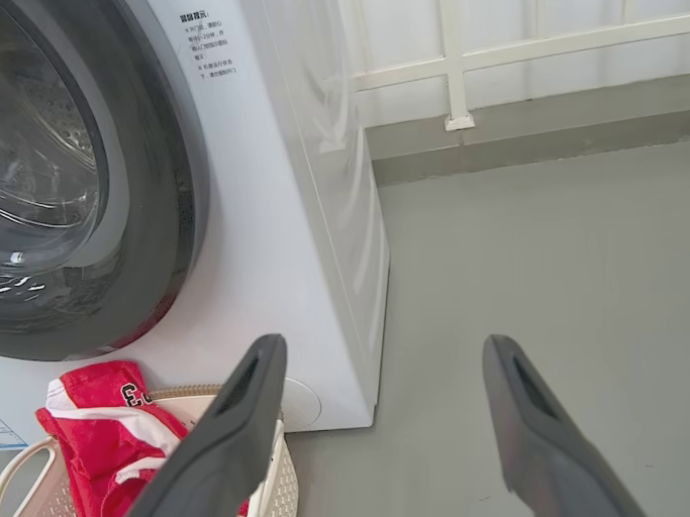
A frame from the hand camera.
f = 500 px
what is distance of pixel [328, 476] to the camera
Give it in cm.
63.0 cm
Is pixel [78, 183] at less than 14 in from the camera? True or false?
false
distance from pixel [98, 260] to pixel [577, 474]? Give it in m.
0.516 m
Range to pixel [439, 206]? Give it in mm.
1211 mm
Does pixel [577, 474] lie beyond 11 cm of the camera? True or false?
false
